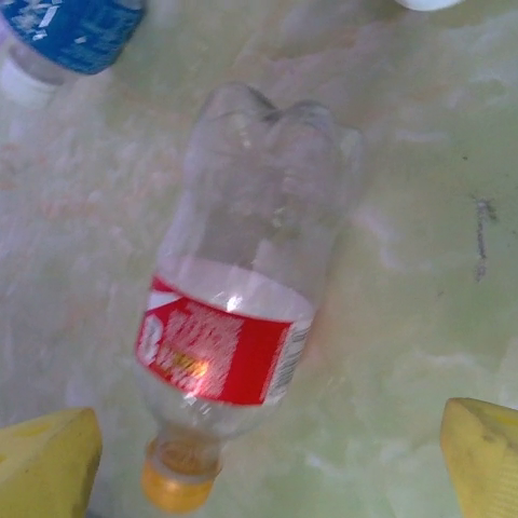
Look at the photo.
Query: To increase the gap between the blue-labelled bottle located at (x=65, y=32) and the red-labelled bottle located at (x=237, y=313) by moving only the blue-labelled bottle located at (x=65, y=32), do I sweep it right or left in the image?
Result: left
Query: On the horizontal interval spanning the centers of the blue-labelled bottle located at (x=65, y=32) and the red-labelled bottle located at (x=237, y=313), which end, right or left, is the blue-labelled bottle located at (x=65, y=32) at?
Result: left
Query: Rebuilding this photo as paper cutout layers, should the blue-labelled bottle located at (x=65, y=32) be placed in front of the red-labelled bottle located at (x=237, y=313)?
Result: no
